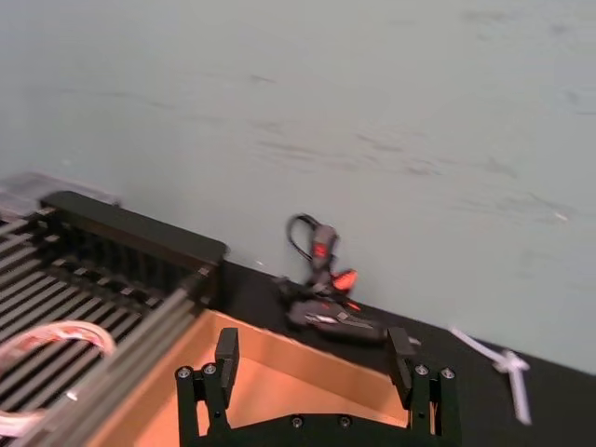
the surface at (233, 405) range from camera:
28.9 cm
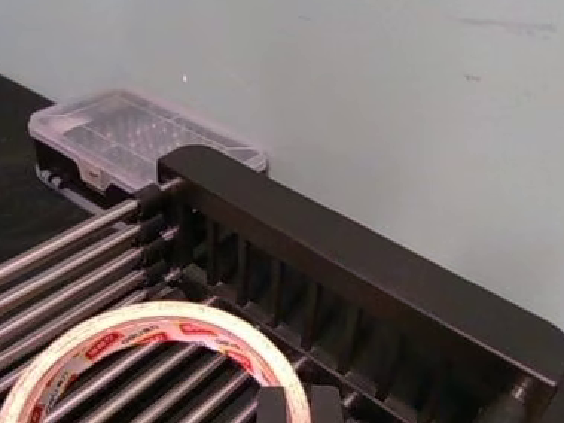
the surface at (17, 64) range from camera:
58.5 cm
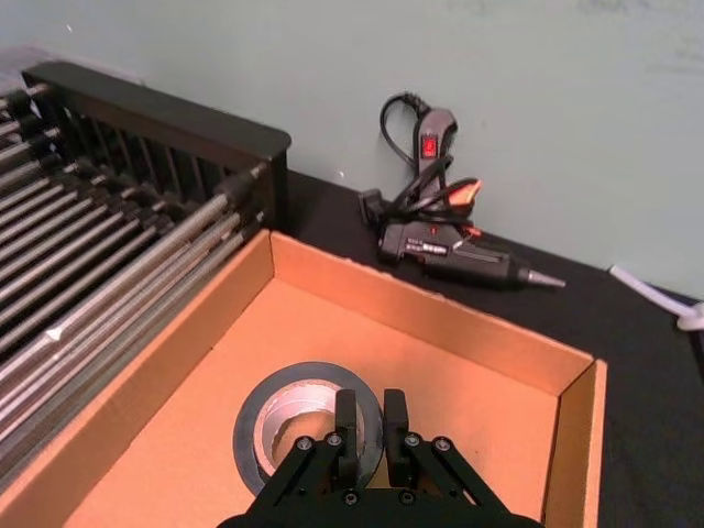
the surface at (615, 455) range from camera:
21.9 cm
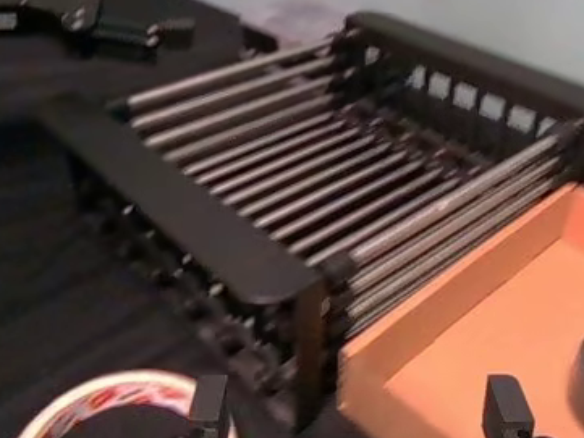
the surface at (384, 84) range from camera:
49.3 cm
